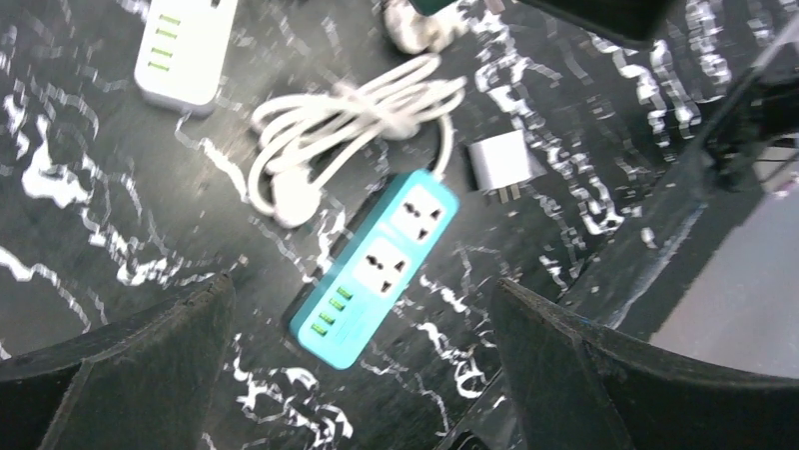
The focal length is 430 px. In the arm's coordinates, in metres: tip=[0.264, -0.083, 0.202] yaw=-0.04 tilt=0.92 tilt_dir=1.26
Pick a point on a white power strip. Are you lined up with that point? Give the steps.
White power strip: pixel (191, 14)
Where the gripper would land, going straight down: (278, 256)
Error right in the picture: about -0.061 m
Error up in the picture: about 0.158 m
Picture right, in the arm's axes = (cos(yaw), sin(yaw)) = (cos(-0.04), sin(-0.04)) = (0.999, -0.040)
Picture up, in the arm's axes = (-sin(yaw), cos(yaw)) = (0.040, 0.999)
Move = error right * picture right + error up * picture up = -0.061 * (0.999, -0.040) + 0.158 * (0.040, 0.999) = (-0.055, 0.160) m
New position = tip + move = (0.264, -0.083) + (-0.055, 0.160) = (0.209, 0.077) m
Length of the move = sqrt((-0.055)^2 + 0.160^2) = 0.169 m
Lined up (within 0.02 m)? 0.169 >= 0.02, so no
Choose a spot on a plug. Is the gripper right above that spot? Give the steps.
Plug: pixel (500, 152)
Where the gripper would land, going straight down: (278, 256)
Error right in the picture: about 0.179 m
Error up in the picture: about 0.086 m
Picture right, in the arm's axes = (cos(yaw), sin(yaw)) = (cos(-0.04), sin(-0.04)) = (0.999, -0.040)
Picture up, in the arm's axes = (-sin(yaw), cos(yaw)) = (0.040, 0.999)
Move = error right * picture right + error up * picture up = 0.179 * (0.999, -0.040) + 0.086 * (0.040, 0.999) = (0.182, 0.079) m
New position = tip + move = (0.264, -0.083) + (0.182, 0.079) = (0.446, -0.004) m
Length of the move = sqrt(0.182^2 + 0.079^2) = 0.198 m
Lined up (within 0.02 m)? 0.198 >= 0.02, so no
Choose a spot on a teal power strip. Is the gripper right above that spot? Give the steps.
Teal power strip: pixel (336, 322)
Where the gripper would land, going straight down: (278, 256)
Error right in the picture: about 0.037 m
Error up in the picture: about -0.047 m
Picture right, in the arm's axes = (cos(yaw), sin(yaw)) = (cos(-0.04), sin(-0.04)) = (0.999, -0.040)
Picture up, in the arm's axes = (-sin(yaw), cos(yaw)) = (0.040, 0.999)
Move = error right * picture right + error up * picture up = 0.037 * (0.999, -0.040) + (-0.047) * (0.040, 0.999) = (0.035, -0.048) m
New position = tip + move = (0.264, -0.083) + (0.035, -0.048) = (0.299, -0.131) m
Length of the move = sqrt(0.035^2 + (-0.048)^2) = 0.059 m
Lined up (within 0.02 m)? 0.059 >= 0.02, so no
